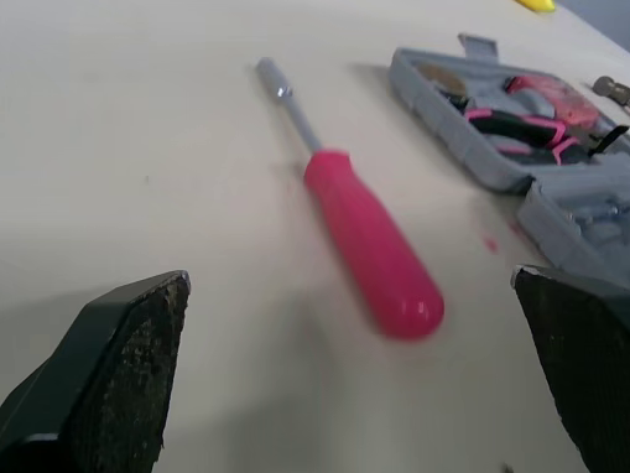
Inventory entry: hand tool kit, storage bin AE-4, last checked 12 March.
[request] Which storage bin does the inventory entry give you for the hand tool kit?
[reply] The entry gives storage bin AE-4 for the hand tool kit.
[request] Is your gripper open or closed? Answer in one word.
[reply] Open
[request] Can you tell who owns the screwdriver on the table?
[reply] No, I can't tell from the photo who owns the screwdriver.
[request] What's the camera depth reading for the screwdriver near column 363, row 229? Round it. Write numbers in words.
[reply] Seventeen centimetres
[request] What's the camera depth reading for the spot at column 271, row 341? Round it. Write numbers in words.
[reply] Fourteen centimetres
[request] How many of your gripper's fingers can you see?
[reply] I can see two of my gripper's fingers.
